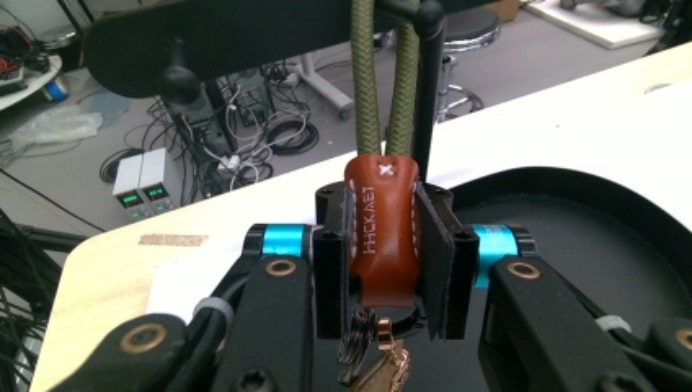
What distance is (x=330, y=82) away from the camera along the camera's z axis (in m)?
1.814

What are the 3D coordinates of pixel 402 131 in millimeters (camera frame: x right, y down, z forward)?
(19, -21, 116)

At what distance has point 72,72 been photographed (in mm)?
2305

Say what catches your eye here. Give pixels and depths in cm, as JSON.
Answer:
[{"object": "small grey box", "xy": [144, 182], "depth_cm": 114.0}]

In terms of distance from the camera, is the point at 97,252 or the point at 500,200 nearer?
the point at 500,200

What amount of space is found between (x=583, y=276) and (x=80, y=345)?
0.355 m

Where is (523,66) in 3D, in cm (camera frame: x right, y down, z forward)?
(91.2, -65.6, 179.5)

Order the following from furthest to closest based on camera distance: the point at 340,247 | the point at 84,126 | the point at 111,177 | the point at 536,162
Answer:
the point at 84,126 → the point at 111,177 → the point at 536,162 → the point at 340,247

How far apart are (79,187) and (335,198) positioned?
172.8cm

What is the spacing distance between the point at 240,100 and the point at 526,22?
1.825 meters

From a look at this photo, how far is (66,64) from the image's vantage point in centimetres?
227.6

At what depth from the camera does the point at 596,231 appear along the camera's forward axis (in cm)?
25.3

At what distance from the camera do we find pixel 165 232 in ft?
1.083

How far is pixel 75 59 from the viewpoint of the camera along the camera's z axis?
228.1 centimetres

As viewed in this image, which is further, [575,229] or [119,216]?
[119,216]

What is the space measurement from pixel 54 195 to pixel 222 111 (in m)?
0.766

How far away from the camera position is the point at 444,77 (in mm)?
1213

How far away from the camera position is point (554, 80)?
65.60 inches
